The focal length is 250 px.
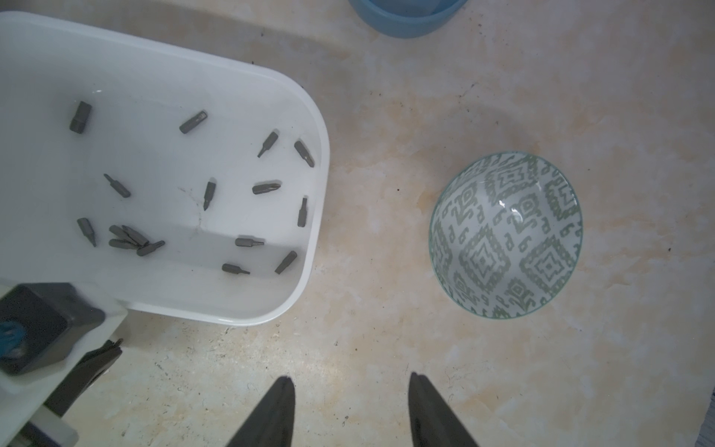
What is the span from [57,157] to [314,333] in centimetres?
27.5

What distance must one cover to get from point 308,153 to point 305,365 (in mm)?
192

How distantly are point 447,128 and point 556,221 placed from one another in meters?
0.118

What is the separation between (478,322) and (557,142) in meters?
0.181

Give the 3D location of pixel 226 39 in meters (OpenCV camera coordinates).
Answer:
(-0.112, -0.159, 0.221)

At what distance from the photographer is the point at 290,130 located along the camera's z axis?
0.745ft

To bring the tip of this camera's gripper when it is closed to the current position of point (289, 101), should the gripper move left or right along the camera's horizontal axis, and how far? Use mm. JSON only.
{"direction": "left", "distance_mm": 47}

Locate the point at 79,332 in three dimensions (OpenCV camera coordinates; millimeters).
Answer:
(-151, 50, 138)

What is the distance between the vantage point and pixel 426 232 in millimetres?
244

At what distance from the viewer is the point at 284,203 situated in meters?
0.233

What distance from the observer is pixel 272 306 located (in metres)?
0.188

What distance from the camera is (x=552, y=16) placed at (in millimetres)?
231

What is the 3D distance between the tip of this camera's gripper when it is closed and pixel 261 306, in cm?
12.4

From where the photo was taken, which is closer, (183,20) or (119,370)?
(183,20)

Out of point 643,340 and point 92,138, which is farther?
point 643,340

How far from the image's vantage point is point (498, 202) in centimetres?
23.0

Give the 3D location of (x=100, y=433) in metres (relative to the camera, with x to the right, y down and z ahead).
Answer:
(-0.252, 0.185, 0.249)

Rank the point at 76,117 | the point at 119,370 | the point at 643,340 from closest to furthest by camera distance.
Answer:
the point at 76,117, the point at 119,370, the point at 643,340

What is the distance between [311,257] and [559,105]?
26.7cm

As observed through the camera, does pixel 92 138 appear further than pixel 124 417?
No

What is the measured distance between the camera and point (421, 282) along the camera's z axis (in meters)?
0.248

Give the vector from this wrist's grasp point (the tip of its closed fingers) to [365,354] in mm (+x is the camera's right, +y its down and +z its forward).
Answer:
(12, 63, 158)

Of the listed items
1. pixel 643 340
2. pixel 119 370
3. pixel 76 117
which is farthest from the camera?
pixel 643 340

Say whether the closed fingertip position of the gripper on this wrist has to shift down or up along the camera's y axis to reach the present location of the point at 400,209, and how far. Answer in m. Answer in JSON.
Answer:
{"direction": "up", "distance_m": 0.072}

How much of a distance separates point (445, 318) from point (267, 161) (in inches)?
8.78

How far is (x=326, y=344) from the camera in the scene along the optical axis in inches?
9.84

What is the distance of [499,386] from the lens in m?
0.263
